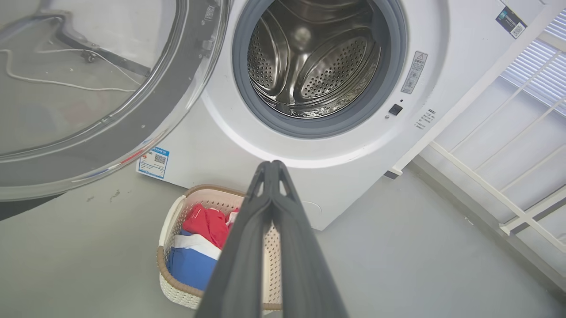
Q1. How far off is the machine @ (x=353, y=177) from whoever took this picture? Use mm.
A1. 588 millimetres

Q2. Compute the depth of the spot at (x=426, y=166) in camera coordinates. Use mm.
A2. 1850 millimetres

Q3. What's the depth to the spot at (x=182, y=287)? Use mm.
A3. 342 millimetres

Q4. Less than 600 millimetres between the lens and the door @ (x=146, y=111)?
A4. Yes

